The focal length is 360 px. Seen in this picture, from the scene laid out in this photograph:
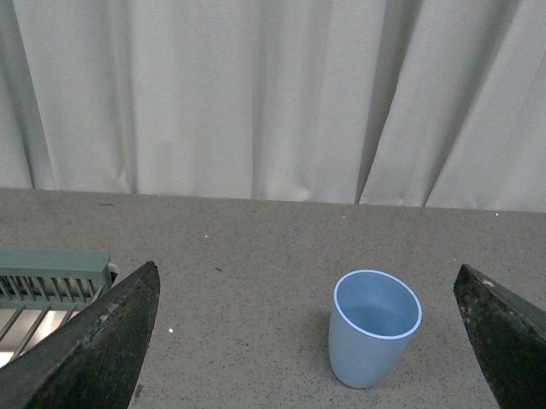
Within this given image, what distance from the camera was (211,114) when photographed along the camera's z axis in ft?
1.83

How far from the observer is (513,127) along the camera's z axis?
22.59 inches

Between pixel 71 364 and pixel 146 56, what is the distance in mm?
532

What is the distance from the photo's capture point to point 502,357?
0.08 meters

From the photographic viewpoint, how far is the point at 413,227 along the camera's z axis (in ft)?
1.98

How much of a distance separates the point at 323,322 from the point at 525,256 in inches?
14.63

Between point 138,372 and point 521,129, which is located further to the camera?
point 521,129

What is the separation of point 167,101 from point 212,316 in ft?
1.09

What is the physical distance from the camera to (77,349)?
6.4 centimetres

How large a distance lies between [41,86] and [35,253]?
0.824 feet

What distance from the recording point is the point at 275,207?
625 mm

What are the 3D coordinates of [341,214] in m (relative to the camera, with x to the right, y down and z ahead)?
(0.120, 0.018, 0.619)

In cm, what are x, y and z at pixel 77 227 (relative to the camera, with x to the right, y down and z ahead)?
(-30.5, 3.5, 55.0)

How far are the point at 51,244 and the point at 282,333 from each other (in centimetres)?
36.6

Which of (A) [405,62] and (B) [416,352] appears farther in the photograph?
(A) [405,62]

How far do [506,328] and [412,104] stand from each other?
52.1cm

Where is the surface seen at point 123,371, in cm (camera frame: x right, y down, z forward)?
(-3.4, 3.8, 7.9)

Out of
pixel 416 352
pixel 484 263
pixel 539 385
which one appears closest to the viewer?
pixel 539 385

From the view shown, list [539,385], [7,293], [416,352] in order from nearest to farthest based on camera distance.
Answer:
[539,385], [416,352], [7,293]

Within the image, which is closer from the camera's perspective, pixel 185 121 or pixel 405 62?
pixel 405 62

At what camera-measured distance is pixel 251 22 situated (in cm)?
49.0

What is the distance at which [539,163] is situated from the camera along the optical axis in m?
0.61

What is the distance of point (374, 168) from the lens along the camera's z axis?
23.66 inches
